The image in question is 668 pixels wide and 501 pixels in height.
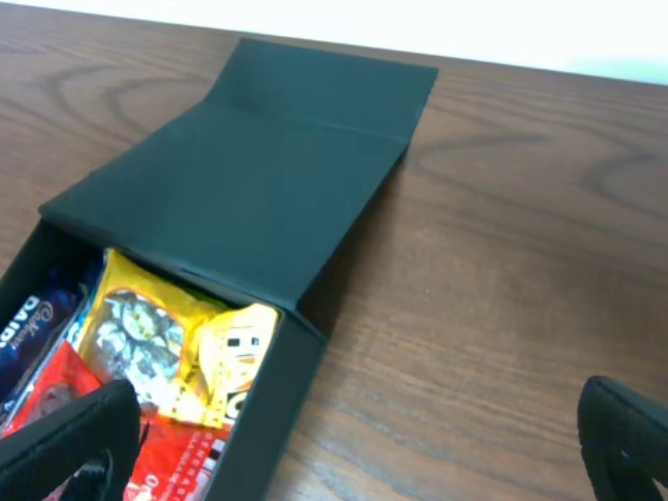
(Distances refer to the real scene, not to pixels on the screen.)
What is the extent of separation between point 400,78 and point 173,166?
200mm

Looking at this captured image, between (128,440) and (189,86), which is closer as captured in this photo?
(128,440)

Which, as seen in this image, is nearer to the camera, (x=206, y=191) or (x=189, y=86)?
(x=206, y=191)

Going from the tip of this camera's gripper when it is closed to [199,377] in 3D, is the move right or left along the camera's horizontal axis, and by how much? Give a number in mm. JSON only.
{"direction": "left", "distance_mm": 81}

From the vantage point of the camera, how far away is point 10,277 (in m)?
0.303

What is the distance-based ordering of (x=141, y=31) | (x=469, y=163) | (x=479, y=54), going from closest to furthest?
(x=469, y=163) < (x=479, y=54) < (x=141, y=31)

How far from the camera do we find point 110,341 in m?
0.290

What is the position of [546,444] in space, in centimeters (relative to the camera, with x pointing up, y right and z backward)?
(-11.5, 12.6, -26.1)

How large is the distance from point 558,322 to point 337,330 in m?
0.146

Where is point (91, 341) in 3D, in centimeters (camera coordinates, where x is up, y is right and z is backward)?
(-5.8, -15.4, -29.3)

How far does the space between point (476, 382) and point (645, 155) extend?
20.3 centimetres

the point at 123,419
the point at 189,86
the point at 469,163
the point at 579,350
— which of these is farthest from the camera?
the point at 189,86

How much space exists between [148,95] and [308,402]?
33.6 cm

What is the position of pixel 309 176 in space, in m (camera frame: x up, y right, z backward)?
(0.054, -0.017, -0.329)

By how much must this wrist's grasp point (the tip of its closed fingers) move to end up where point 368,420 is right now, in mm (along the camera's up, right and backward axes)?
(-75, 19, -195)

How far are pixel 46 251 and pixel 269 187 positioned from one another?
0.522 ft

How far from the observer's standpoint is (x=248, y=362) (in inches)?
10.14

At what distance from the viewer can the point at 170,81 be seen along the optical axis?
44.7cm

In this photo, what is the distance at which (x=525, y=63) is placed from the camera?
0.378 metres

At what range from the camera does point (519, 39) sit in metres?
0.367

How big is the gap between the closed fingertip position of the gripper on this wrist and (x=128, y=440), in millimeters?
47

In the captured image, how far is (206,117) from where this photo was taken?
0.398m

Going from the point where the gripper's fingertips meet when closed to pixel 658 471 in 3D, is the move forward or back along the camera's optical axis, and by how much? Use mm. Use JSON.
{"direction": "back", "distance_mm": 29}

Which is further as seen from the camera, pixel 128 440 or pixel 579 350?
pixel 579 350

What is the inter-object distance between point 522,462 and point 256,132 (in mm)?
306

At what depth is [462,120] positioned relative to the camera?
356 mm

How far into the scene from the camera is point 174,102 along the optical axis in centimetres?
43.5
